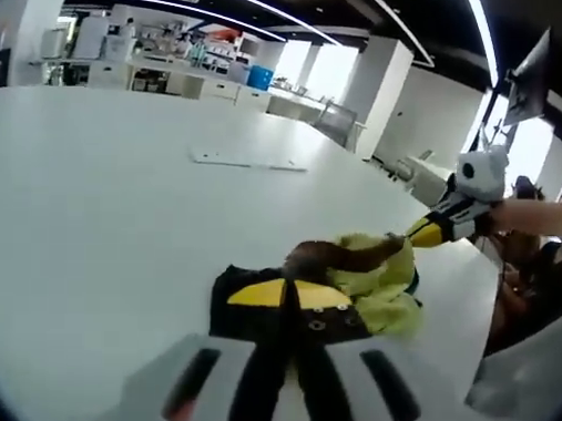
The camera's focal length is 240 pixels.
Ranking the point at (299, 140) and the point at (396, 94) by depth, the farther comes out as the point at (396, 94).
The scene depth at the point at (459, 65) is two hundred eighty-six centimetres.
The camera sees the point at (136, 212) at a depth of twenty-seven centimetres.
Seen from the camera, the point at (314, 28) lies at a depth of four hundred forty-five centimetres.
Comparing the point at (334, 213) and the point at (297, 133), the smaller distance from the camera belongs to the point at (334, 213).
